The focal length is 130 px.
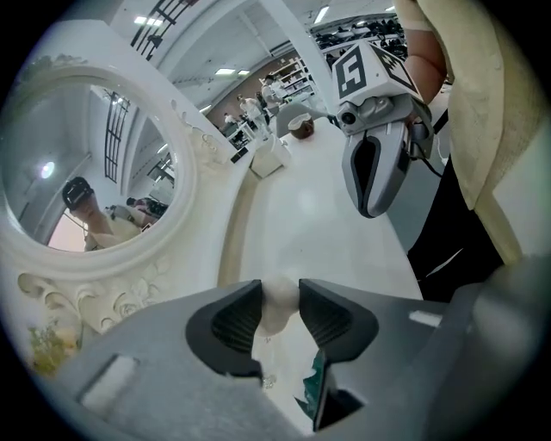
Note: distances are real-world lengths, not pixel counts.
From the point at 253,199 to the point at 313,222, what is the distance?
0.770ft

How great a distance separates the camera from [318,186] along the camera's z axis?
0.978ft

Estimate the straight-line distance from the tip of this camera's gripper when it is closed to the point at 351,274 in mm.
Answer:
126

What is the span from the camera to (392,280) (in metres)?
0.136

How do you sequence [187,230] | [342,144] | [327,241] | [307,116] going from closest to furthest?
1. [327,241]
2. [187,230]
3. [342,144]
4. [307,116]

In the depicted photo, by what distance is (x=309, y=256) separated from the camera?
0.734 feet

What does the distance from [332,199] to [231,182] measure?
0.279 metres

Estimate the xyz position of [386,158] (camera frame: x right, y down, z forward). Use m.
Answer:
(0.108, -0.057, 0.099)

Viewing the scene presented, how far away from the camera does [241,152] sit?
1.444 feet

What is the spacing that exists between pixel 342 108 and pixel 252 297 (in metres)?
0.220

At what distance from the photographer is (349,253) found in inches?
7.45

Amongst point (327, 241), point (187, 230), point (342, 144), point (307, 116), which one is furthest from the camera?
point (307, 116)

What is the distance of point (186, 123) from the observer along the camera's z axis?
332 mm

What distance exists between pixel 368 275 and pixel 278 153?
1.263 ft

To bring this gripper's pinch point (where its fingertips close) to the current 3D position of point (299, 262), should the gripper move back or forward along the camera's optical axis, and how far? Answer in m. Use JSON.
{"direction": "forward", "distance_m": 0.117}

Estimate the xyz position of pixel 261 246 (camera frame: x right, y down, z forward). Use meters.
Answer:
(-0.038, 0.071, 0.296)

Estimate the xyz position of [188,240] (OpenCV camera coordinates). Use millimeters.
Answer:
(-218, 60, 278)

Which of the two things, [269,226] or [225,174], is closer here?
[269,226]

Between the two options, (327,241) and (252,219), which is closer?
(327,241)

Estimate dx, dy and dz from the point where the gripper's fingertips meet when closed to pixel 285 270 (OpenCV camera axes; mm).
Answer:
(7, 49, 122)

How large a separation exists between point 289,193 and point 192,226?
26.9 centimetres

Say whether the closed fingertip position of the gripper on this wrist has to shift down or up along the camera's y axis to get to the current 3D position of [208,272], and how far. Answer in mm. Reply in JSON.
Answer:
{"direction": "down", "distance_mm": 48}

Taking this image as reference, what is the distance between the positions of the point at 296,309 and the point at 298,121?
55.0 cm

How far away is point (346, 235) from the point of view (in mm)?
207

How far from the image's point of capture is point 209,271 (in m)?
0.206

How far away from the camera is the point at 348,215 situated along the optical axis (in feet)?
0.731

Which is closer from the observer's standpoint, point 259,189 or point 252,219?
point 252,219
